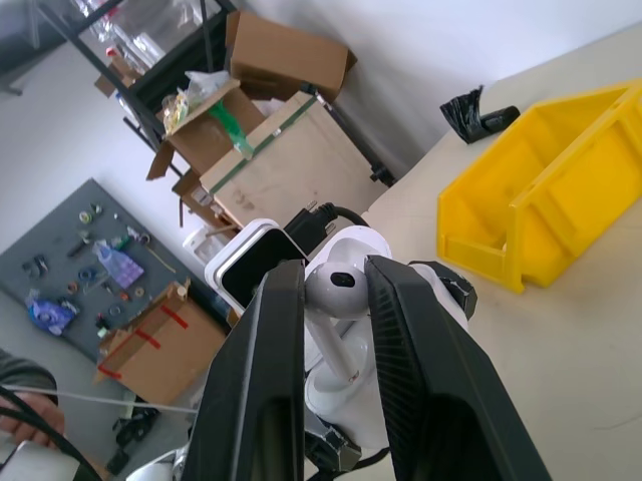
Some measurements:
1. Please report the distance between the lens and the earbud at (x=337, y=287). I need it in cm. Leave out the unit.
9.7
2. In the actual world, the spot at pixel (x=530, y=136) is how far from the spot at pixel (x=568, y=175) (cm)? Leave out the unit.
13.3
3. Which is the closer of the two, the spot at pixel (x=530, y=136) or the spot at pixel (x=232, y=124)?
spot at pixel (x=530, y=136)
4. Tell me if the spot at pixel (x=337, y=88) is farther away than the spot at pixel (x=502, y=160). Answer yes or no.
yes
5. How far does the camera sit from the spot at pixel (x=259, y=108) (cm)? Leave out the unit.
110.7
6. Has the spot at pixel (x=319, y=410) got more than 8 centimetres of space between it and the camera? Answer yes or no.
yes
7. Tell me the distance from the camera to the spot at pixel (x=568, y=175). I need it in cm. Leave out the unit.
28.7
